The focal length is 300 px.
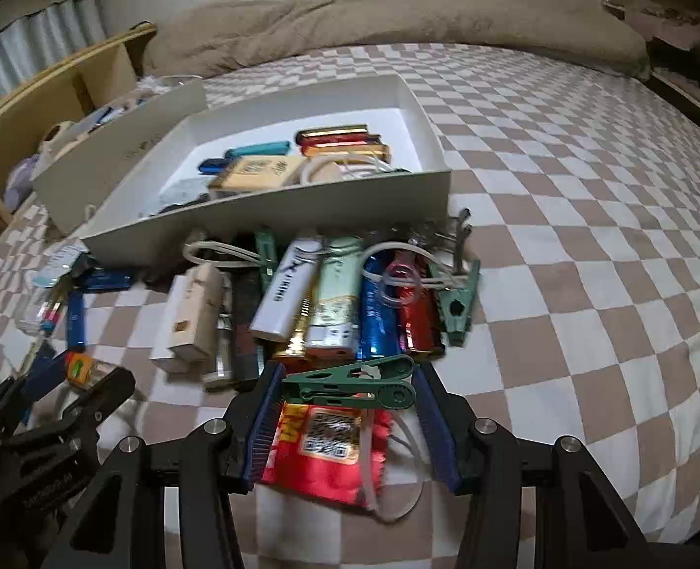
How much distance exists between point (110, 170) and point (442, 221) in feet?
1.47

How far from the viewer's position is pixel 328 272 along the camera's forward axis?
0.546 ft

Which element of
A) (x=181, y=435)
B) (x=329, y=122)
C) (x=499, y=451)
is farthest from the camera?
(x=329, y=122)

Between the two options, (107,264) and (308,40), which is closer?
(107,264)

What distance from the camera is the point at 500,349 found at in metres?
0.14

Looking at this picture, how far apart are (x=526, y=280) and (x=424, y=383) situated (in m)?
0.11

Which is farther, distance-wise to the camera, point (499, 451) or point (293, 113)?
point (293, 113)

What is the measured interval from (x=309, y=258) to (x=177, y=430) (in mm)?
123

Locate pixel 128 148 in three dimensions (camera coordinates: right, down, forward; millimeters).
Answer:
(-322, -201, 322)

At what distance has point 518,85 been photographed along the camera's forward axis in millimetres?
420

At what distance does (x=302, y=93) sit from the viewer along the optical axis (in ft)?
1.13

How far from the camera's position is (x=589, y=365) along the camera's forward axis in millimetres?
120

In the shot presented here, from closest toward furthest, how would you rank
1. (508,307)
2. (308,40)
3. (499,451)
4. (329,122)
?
1. (499,451)
2. (508,307)
3. (329,122)
4. (308,40)

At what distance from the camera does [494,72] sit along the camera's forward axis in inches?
18.74

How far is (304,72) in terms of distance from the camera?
1.812 feet

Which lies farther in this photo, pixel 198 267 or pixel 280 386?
pixel 198 267

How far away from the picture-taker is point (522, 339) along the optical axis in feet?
0.46

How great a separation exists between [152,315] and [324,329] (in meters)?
0.14

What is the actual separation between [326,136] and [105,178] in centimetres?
33.5

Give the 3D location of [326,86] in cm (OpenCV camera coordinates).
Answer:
(-3.1, -26.1, 33.8)

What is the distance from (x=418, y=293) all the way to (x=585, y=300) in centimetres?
10.9

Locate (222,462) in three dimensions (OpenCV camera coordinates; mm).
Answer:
(-34, 47, 65)

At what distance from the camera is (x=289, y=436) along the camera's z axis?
12.2 centimetres
